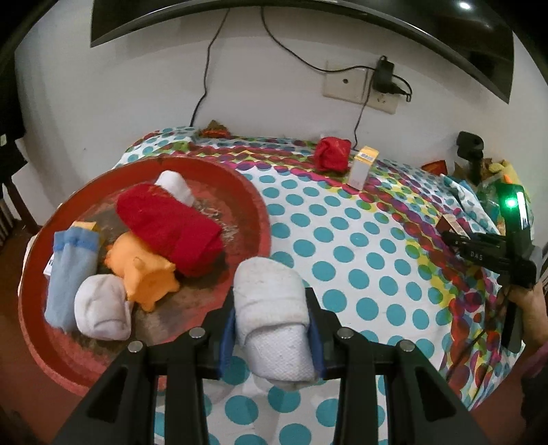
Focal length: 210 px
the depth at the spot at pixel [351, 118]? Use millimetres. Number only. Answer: 382
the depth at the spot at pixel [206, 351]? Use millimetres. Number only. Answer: 68
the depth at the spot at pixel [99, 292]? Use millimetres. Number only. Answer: 119
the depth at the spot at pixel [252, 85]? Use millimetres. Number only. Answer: 354
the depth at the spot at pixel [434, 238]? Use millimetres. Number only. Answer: 250
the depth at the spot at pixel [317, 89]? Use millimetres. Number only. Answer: 347
